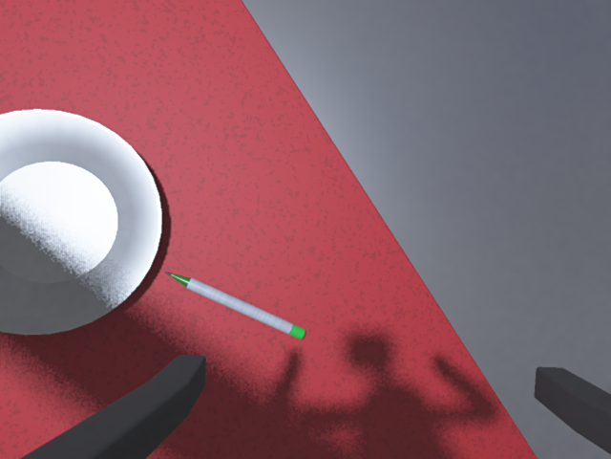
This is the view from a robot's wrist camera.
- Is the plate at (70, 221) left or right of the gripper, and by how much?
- left by 224 millimetres
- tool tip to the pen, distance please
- about 227 millimetres
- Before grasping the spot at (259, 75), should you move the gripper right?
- no
